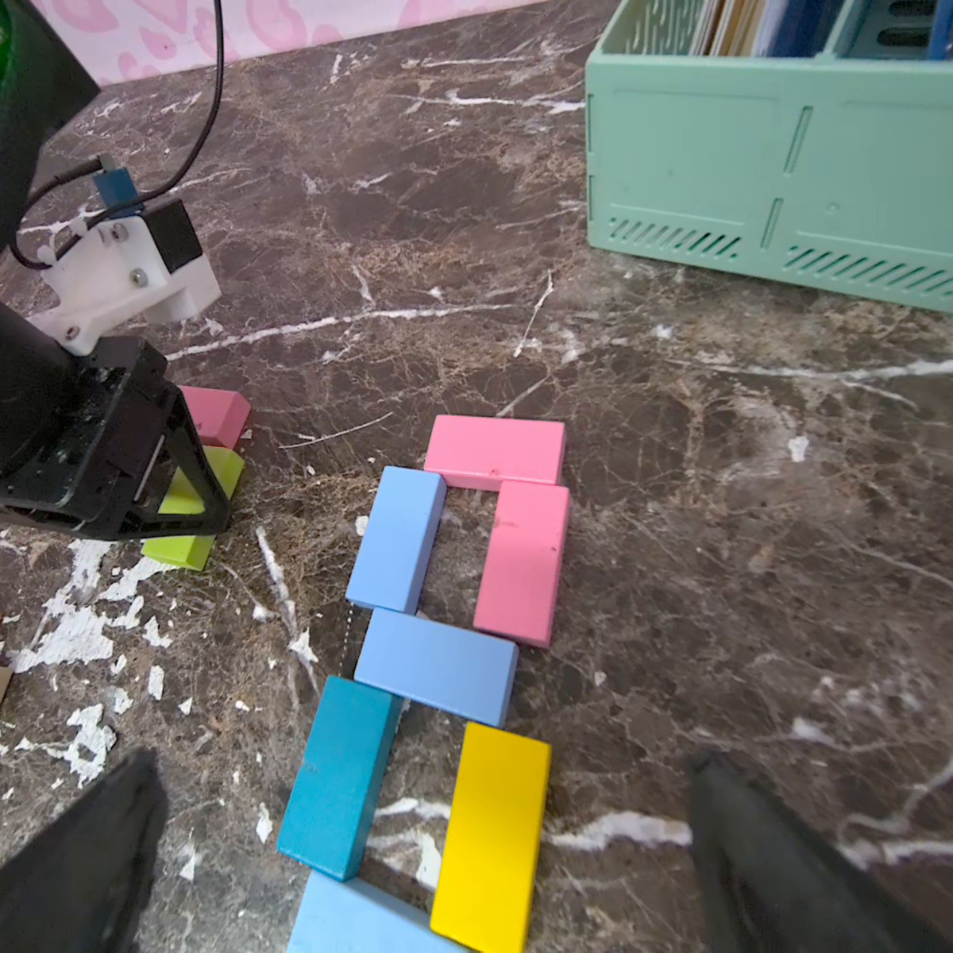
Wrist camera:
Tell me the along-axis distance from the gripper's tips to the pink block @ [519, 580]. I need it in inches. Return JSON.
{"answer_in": 4.4}
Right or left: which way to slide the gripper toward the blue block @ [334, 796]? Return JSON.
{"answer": "left"}
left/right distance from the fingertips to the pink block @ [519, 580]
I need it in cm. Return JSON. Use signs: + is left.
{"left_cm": -3.8}
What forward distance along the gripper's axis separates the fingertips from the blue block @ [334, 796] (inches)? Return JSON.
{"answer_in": 2.6}
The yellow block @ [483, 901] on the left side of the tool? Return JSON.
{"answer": false}
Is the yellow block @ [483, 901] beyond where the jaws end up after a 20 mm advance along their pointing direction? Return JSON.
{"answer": true}
